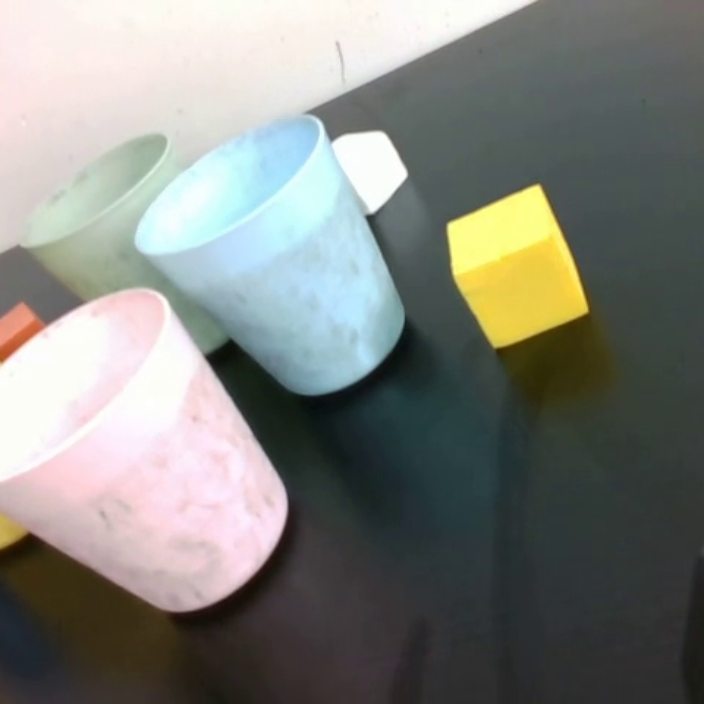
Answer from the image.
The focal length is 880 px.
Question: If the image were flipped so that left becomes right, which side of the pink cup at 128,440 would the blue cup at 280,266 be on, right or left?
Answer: left

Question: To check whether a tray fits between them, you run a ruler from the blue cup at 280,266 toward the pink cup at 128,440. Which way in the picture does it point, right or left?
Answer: left

